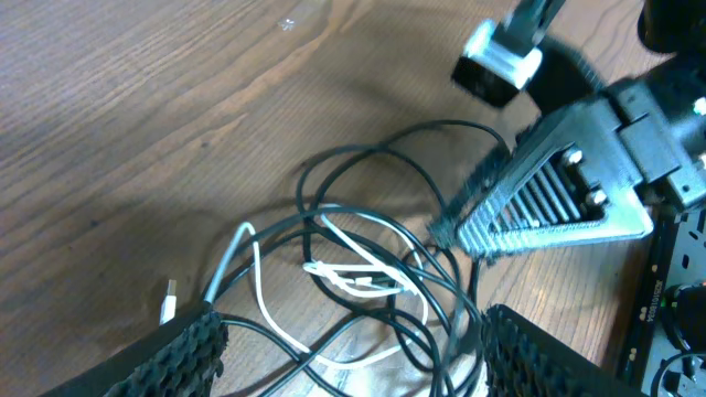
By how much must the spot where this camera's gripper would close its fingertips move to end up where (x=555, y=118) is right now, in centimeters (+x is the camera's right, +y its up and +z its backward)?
(9.0, 7.0, -6.4)

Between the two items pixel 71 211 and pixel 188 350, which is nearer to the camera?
pixel 188 350

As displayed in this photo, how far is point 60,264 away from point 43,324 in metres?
0.04

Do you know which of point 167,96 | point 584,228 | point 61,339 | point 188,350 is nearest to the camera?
point 188,350

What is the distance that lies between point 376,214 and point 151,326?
7.04 inches

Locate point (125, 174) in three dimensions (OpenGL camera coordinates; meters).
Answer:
(-0.170, 0.018, -0.263)

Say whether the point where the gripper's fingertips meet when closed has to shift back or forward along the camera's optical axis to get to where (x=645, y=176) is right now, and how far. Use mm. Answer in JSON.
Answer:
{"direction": "forward", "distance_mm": 57}

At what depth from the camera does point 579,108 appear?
15.5 cm

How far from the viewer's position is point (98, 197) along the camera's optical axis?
25.2 centimetres

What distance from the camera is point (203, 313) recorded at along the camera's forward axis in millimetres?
89

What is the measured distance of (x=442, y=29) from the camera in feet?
1.35

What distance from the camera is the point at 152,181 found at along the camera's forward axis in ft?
0.87

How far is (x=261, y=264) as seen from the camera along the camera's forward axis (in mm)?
264

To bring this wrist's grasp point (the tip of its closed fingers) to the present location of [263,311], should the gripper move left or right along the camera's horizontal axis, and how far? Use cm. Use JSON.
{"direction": "left", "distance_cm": 6.4}

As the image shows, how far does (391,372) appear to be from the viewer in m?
0.26

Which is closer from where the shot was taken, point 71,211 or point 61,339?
point 61,339

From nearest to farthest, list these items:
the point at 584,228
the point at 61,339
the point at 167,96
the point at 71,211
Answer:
the point at 584,228 < the point at 61,339 < the point at 71,211 < the point at 167,96

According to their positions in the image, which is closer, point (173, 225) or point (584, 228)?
point (584, 228)

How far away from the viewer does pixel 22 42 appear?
0.28 m

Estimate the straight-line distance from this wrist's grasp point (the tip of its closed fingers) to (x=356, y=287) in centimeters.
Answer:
18.4

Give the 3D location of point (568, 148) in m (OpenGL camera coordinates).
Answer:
(0.095, 0.022, -0.158)

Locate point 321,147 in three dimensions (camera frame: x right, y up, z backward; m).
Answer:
(-0.030, 0.045, -0.314)

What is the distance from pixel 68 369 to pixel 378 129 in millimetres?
285

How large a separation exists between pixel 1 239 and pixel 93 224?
5.0 cm

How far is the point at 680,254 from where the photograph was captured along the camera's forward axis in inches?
13.34

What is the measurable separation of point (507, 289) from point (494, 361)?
0.24 meters
